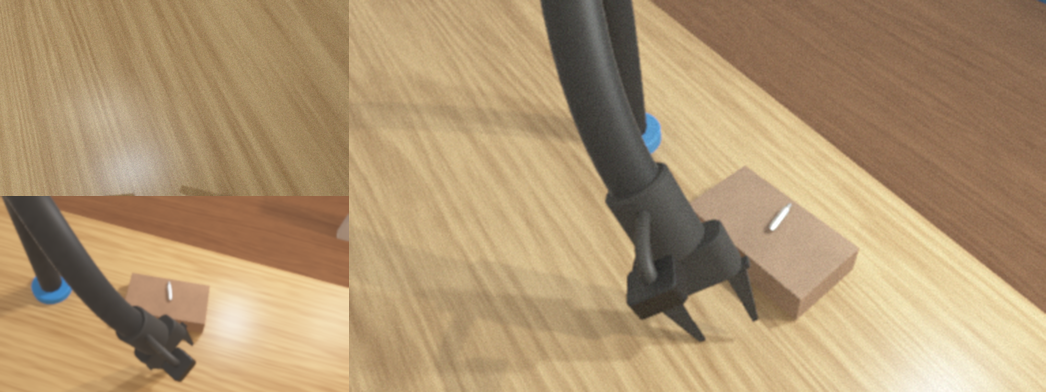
Tell me how far into the scene point (219, 116) sits, measured from the camera. Measure in inches. Answer in a sentence. Answer: In camera coordinates, point (219, 116) has a depth of 6.3 inches.
Find the depth of point (249, 136). Measure in inches. Answer in a sentence. Answer: Point (249, 136) lies at roughly 5.8 inches from the camera.
Range to point (43, 138) in inches? Answer in a sentence. Answer: The camera's distance to point (43, 138) comes out to 9.4 inches.
Which is farther out, point (4, 113) or point (110, 53)? Answer in a sentence. Answer: Out of point (4, 113) and point (110, 53), the one further from the camera is point (4, 113).
How far into the scene is point (54, 95), counting from the camera in inches? Answer in a sentence. Answer: Measured from the camera, point (54, 95) is 9.6 inches away.
Report the depth value at point (9, 128). Measure in inches. Answer in a sentence. Answer: Measured from the camera, point (9, 128) is 10.6 inches away.
distance point (43, 138) and point (4, 113)
Measure in inches. Answer in a sentence. Answer: Point (43, 138) and point (4, 113) are 3.3 inches apart.
